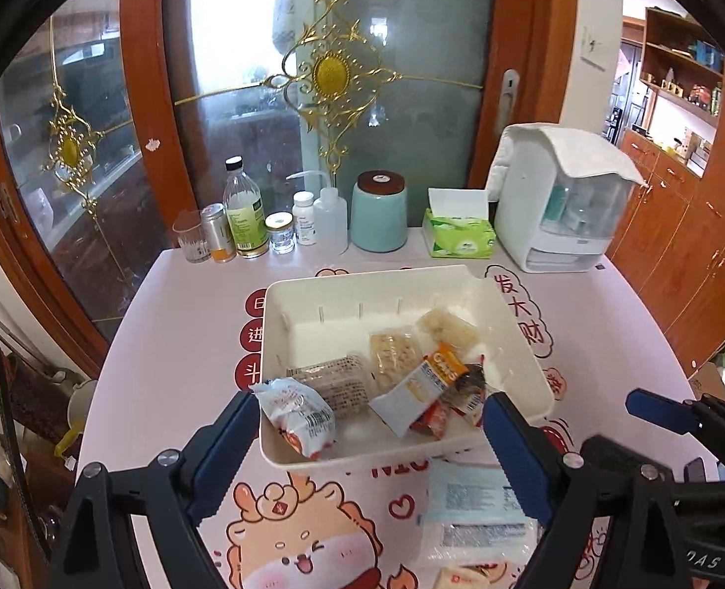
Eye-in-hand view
Question: Is the spot at (157, 426) more remote from the camera than the spot at (324, 573)?
A. No
B. Yes
Answer: B

Question: Check whether the distance from the camera to the spot at (619, 265) is below 370cm.
A. Yes
B. No
Answer: A

Question: Depth reading at the spot at (149, 344)?
A. 69cm
B. 112cm
C. 181cm
D. 43cm
Answer: D

Question: Is the spot at (242, 80) more distant from the camera than 30cm?
A. Yes
B. No
Answer: A

